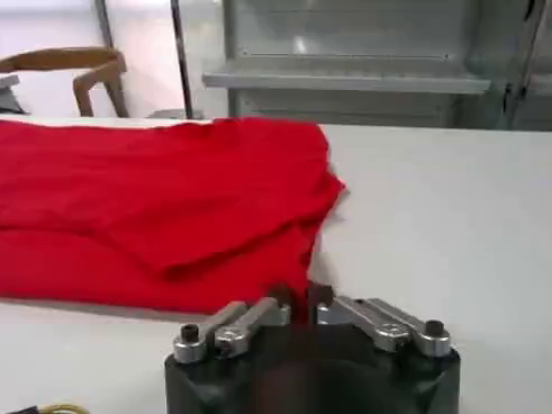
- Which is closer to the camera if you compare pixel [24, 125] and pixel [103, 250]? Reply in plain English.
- Looking at pixel [24, 125] and pixel [103, 250], what sits nearer the lens is pixel [103, 250].
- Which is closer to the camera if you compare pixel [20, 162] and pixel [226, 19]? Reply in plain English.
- Looking at pixel [20, 162] and pixel [226, 19], what sits nearer the lens is pixel [20, 162].
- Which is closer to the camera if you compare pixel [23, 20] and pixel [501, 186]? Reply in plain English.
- Looking at pixel [23, 20] and pixel [501, 186], what sits nearer the lens is pixel [501, 186].
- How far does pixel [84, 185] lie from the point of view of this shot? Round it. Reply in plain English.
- Seen from the camera, pixel [84, 185] lies at a depth of 38 cm.
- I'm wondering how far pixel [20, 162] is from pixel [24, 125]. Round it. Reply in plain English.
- The 3D distance between pixel [24, 125] and pixel [20, 162] comes to 15 cm.
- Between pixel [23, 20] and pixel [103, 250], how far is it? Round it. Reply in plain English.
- The real-world distance between pixel [103, 250] and pixel [23, 20] is approximately 221 cm.
